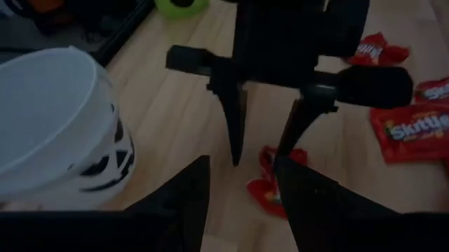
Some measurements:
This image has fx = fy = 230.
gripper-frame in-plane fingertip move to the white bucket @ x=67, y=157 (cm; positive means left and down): (+13.5, +2.7)
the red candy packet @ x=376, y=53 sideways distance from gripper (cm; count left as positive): -18.7
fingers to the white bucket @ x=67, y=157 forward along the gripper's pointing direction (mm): 61
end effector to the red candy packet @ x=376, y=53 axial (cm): 21.6
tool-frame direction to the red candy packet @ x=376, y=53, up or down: up
